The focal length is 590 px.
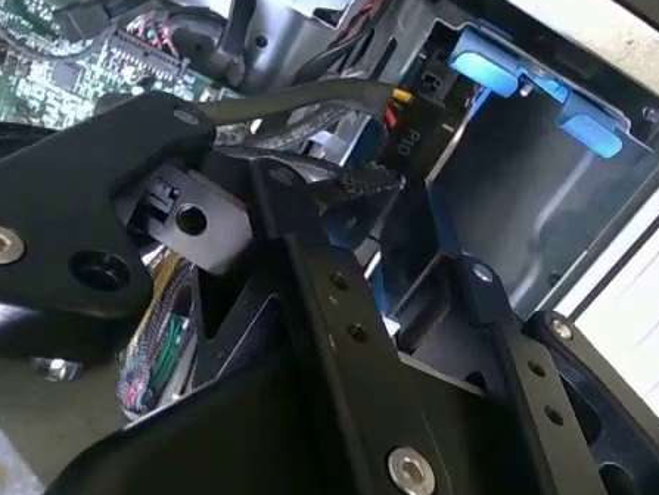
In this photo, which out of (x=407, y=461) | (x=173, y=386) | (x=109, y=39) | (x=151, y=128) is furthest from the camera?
(x=173, y=386)

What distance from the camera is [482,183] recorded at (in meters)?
0.226

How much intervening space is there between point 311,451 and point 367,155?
0.301ft

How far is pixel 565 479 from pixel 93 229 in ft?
0.223

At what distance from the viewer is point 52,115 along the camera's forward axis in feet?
0.927

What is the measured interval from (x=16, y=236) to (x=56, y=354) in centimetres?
1.5

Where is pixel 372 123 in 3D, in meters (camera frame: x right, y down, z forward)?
(0.011, -0.032, 0.147)

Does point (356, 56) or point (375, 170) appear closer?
point (375, 170)

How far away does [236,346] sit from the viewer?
0.095 meters

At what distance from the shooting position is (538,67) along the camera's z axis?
0.439 feet

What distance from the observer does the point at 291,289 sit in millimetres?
86

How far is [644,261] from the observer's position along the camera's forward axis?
0.345 meters

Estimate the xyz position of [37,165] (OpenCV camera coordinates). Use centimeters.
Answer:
(-4.1, -1.2, 8.5)

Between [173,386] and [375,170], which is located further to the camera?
[173,386]

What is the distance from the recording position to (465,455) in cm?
7.8

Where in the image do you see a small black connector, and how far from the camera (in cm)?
(410, 140), 13.9 cm

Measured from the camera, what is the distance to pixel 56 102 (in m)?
0.279

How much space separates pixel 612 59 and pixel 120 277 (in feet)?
0.347
